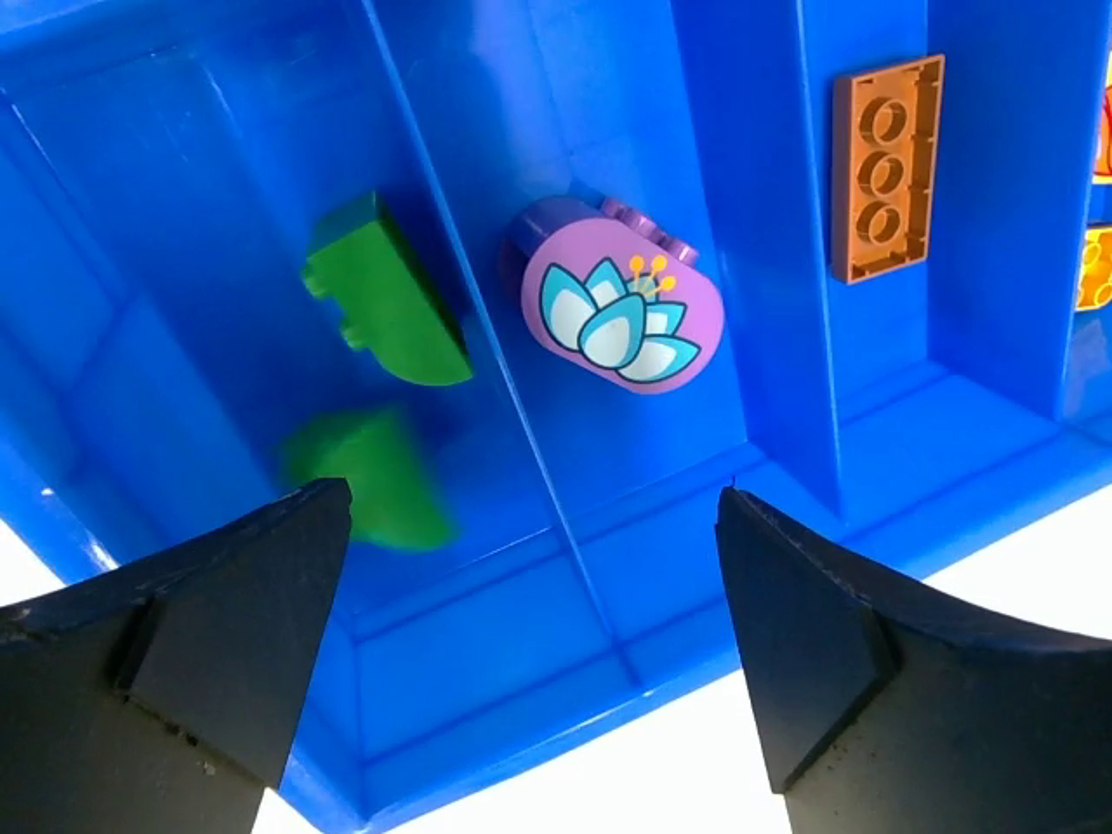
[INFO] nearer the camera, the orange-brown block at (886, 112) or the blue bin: orange-brown block
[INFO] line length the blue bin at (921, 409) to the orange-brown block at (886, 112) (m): 0.103
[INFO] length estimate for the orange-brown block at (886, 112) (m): 0.063
